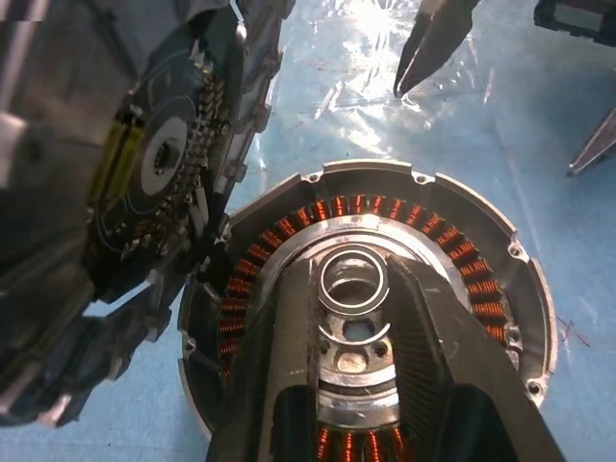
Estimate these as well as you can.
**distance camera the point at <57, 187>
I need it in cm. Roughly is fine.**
4 cm

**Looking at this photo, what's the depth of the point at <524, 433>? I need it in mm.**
53 mm

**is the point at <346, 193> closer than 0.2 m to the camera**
yes

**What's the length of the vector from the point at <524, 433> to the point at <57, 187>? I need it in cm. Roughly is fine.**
7 cm

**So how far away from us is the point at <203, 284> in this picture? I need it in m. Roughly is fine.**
0.11 m

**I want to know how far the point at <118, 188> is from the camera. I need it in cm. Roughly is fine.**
6 cm

